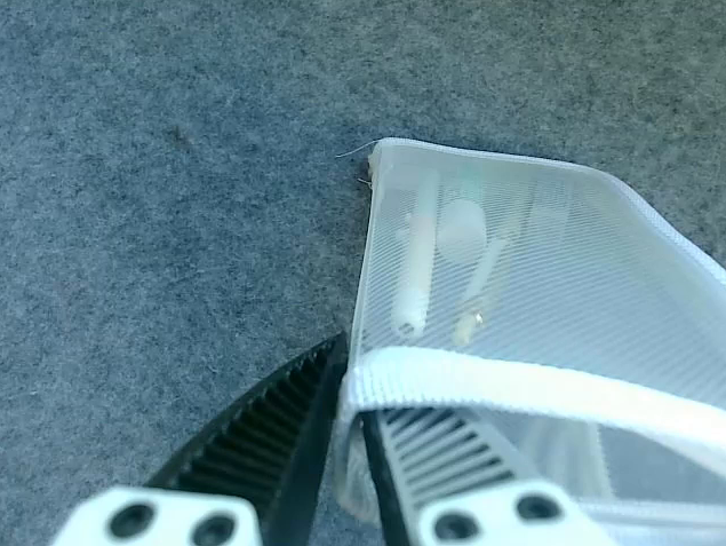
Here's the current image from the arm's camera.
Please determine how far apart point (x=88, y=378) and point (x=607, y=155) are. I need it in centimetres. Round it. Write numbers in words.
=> thirty centimetres
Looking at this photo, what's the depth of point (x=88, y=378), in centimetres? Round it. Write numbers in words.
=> twenty-six centimetres
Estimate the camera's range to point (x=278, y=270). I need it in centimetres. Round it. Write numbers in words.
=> twenty-seven centimetres
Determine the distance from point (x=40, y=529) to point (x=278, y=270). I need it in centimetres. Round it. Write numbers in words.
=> seventeen centimetres
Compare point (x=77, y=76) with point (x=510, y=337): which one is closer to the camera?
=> point (x=510, y=337)
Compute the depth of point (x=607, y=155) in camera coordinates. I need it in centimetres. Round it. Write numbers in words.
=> twenty-nine centimetres
